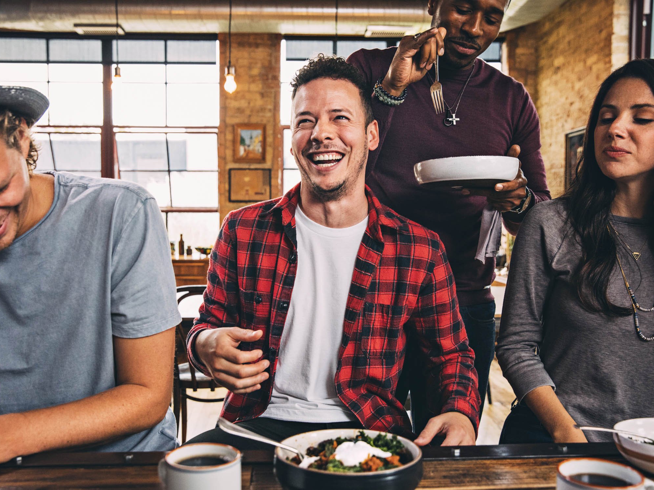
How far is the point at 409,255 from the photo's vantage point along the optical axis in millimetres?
1568

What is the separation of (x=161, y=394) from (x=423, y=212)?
1121 mm

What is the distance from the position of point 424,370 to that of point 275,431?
0.51 meters

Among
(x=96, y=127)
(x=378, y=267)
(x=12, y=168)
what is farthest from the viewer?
(x=96, y=127)

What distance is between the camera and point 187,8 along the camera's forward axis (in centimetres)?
609

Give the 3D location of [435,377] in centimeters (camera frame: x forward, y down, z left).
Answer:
(153, 39, -32)

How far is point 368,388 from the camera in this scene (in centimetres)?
149

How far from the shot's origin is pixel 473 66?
193 centimetres

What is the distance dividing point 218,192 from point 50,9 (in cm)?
300

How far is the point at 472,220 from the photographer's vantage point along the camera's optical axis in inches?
75.2

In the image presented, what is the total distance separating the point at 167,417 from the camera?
51.5 inches

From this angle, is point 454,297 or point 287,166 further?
point 287,166

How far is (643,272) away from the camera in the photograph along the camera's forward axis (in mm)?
1460

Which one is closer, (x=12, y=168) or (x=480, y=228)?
(x=12, y=168)

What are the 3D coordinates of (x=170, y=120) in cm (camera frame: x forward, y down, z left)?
(744, -182, 228)

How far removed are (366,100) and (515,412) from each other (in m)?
1.09

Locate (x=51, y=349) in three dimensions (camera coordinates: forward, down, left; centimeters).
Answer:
(116, 24, 63)

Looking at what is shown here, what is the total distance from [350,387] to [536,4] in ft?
21.2

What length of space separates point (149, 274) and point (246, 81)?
6.55 meters

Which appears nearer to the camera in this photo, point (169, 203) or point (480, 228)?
point (480, 228)

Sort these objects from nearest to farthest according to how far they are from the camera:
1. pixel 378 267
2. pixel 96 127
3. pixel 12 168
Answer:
pixel 12 168, pixel 378 267, pixel 96 127

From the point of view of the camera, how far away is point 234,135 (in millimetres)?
7283

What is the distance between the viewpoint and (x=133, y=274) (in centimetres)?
117
